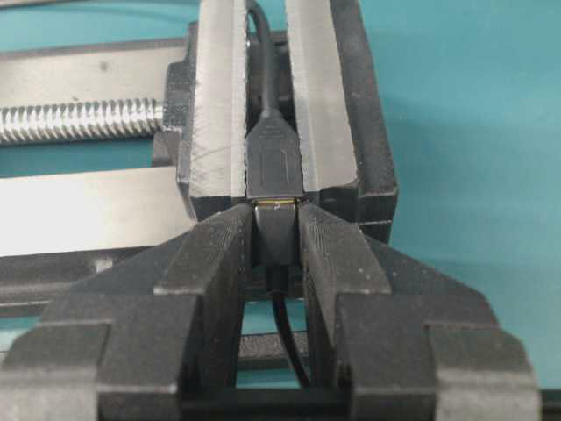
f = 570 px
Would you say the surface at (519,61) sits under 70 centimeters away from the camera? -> yes
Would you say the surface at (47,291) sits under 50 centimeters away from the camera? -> yes
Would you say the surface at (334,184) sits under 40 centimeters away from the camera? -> yes
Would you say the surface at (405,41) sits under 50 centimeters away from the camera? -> yes
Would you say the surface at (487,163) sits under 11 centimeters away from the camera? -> no
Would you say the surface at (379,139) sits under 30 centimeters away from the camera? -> yes
